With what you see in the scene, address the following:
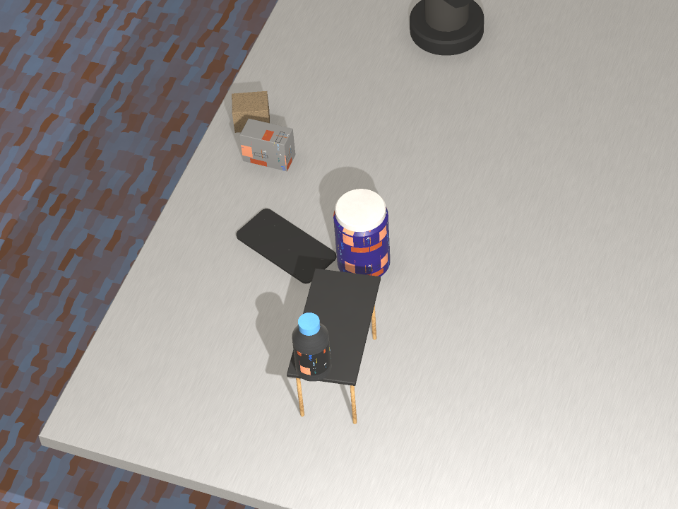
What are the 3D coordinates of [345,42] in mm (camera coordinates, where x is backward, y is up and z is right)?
(-3098, 377, 12)

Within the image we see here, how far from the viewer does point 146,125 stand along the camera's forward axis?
3.918m

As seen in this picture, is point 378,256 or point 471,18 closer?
point 378,256

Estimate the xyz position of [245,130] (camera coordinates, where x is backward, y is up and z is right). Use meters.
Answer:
(-2.885, 0.205, -0.155)

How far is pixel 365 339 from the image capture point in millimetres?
2522

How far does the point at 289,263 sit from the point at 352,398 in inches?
12.79

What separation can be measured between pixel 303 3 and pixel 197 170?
1.424 ft

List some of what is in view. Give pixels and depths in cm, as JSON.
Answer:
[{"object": "phone", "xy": [285, 245], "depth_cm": 279.9}, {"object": "bottle", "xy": [311, 348], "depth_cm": 242.0}]

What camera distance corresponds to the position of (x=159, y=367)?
266.9 cm

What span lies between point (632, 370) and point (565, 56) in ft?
2.209

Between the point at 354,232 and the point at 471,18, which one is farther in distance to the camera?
the point at 471,18

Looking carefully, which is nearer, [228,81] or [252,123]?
[252,123]

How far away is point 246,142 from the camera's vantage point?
2.889 meters

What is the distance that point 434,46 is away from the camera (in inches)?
119.97

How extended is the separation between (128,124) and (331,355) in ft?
5.097

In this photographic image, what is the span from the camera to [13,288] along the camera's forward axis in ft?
11.943

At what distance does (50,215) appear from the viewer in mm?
3764

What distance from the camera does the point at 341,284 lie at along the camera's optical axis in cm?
258.7
